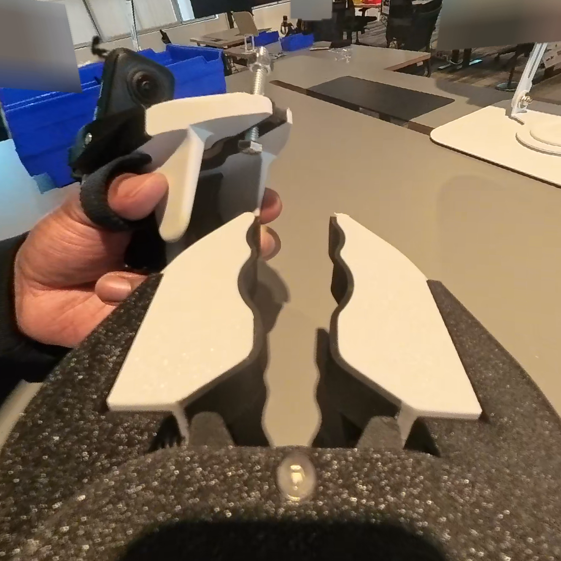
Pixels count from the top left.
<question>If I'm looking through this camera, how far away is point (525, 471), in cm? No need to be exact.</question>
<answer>Maybe 6 cm.</answer>
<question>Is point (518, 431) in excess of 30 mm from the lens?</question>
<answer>yes</answer>
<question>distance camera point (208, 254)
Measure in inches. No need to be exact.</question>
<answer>4 in from the camera.</answer>
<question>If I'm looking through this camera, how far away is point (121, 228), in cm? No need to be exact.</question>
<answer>Close to 15 cm.</answer>
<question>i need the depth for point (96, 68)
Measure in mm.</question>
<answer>About 541 mm from the camera.</answer>
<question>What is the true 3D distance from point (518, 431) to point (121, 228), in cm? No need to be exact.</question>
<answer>Estimated: 16 cm.</answer>
